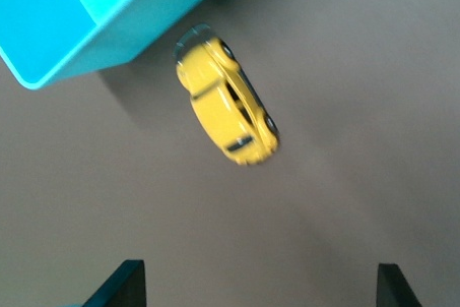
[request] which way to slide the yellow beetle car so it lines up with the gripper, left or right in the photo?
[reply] right
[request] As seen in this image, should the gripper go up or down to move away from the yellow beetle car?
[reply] down
